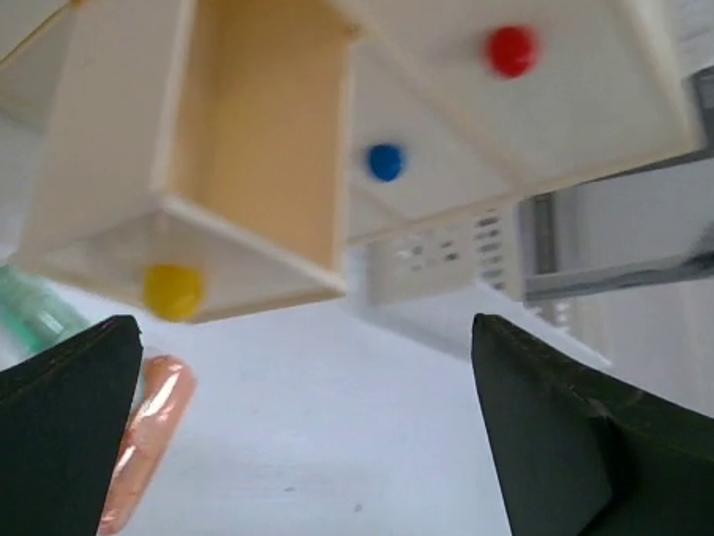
Is the distance from the camera to the point at column 10, row 226 greater than the distance to the point at column 604, row 465? Answer yes or no.
=> Yes.
Is the distance from the camera to the point at column 217, row 503 greater than the distance to the point at column 340, row 18? Answer yes or no.
=> Yes.
Is the distance from the camera to the point at column 190, row 242 greater than the distance to the point at column 206, row 437? Answer yes or no.
=> No.
From where this photo was taken, how far away is the point at column 149, row 498? Reply in plain English.
=> The point at column 149, row 498 sits about 288 mm away.
